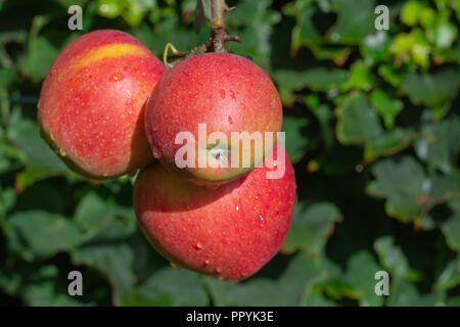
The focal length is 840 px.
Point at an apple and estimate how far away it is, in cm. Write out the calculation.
Pixel: (217, 219)
Edge pixels: (137, 219), (290, 217)
Size in the image = sqrt((290 - 137)^2 + (219 - 217)^2) = 153 px
Actual size: about 7.4 cm
Distance = focal length * actual size / size in the image = 840 * 7.4 / 153 = 40.6 cm
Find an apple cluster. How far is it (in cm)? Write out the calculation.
Pixel: (144, 130)
Edge pixels: (62, 50), (283, 240)
Size in the image = sqrt((283 - 62)^2 + (240 - 50)^2) = 291 px
Actual size: about 13.9 cm
Distance = focal length * actual size / size in the image = 840 * 13.9 / 291 = 40.1 cm
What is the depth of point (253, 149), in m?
0.368
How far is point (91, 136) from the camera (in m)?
0.400
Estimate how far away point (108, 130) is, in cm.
39.8
